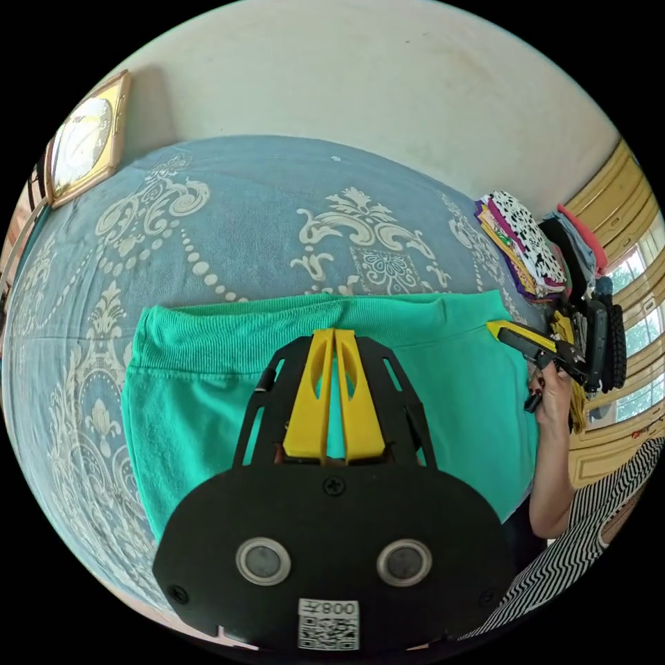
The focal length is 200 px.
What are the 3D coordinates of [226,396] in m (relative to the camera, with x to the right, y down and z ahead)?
(-0.130, 0.078, 0.211)

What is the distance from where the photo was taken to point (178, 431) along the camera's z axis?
17.2cm

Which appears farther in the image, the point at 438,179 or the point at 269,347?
the point at 438,179

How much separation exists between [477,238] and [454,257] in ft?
1.108

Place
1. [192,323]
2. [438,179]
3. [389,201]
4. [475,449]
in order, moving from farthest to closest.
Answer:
1. [438,179]
2. [389,201]
3. [475,449]
4. [192,323]

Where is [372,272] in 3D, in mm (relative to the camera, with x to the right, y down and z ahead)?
(80, -122, 380)

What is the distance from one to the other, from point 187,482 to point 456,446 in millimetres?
411

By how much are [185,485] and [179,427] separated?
7.6 cm

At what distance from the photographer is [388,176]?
593mm

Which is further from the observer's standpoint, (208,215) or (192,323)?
(208,215)

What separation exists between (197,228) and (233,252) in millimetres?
113

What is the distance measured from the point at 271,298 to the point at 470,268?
614mm

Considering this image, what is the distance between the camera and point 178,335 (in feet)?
0.672

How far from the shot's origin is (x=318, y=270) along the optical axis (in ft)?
1.124

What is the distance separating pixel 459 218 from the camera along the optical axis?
26.36 inches

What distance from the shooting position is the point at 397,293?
14.89 inches

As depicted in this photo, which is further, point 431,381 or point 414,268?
point 414,268

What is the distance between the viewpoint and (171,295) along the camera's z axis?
9.94 inches

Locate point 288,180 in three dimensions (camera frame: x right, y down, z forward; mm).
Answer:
(-114, -396, 418)

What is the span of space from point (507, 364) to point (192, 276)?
2.330 feet

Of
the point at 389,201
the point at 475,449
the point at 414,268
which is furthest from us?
the point at 389,201

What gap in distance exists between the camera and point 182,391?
0.193m

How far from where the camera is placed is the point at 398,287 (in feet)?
1.271
